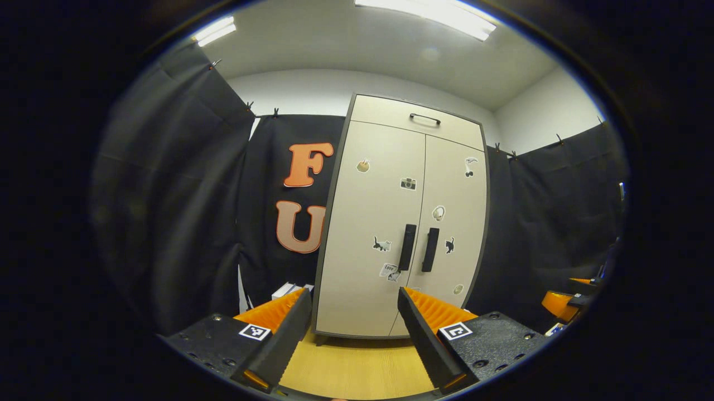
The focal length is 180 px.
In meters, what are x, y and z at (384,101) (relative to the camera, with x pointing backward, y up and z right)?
(-0.543, 0.421, 0.104)

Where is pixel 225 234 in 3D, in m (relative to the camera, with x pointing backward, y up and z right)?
(-0.800, -0.199, -0.740)

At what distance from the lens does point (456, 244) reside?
0.484 metres

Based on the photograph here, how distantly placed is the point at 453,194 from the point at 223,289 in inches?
49.62

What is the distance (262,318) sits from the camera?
0.268 ft

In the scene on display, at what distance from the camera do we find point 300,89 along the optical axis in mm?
1363

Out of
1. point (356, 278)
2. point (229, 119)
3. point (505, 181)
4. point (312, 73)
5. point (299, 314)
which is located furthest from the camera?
point (312, 73)

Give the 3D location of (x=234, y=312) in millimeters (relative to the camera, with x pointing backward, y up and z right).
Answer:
(-751, -815, -799)

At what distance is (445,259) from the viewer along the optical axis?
477mm

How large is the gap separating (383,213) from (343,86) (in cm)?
168.2

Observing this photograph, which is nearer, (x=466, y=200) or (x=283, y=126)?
(x=466, y=200)

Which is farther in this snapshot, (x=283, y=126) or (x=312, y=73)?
(x=312, y=73)

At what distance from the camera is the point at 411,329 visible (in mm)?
94

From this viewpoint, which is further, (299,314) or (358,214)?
(358,214)

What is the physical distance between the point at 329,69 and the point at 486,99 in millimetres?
2112

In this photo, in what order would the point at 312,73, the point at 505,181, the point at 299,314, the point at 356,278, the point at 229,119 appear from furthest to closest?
1. the point at 312,73
2. the point at 505,181
3. the point at 229,119
4. the point at 356,278
5. the point at 299,314

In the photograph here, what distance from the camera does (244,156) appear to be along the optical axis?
3.095 feet

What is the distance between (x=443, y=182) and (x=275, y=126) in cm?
112.2

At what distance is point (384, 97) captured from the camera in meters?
0.550

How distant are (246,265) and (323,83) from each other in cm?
193.4

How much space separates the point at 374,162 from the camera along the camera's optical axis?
0.507 m

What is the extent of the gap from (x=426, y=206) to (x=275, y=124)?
3.732 ft

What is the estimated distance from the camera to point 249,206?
942mm
